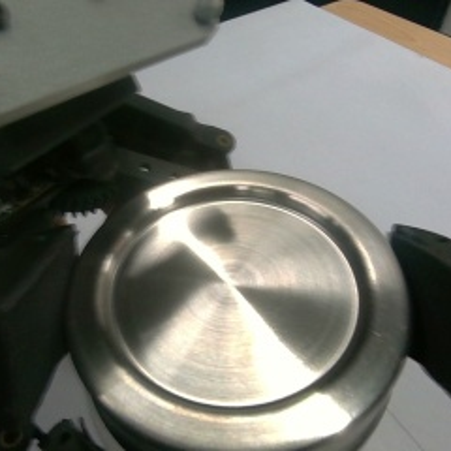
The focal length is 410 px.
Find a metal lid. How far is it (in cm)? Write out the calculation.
Position in the image: (237, 326)
Edges: (72, 310), (406, 310)
Size in pixels = 406 - 72 = 334 px
Actual size: about 6.4 cm
Distance from the camera = focal length * actual size / size in pixels = 410 * 6.4 / 334 = 7.9 cm
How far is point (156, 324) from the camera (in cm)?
7.7
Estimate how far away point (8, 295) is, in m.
0.06
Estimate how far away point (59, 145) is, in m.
0.11
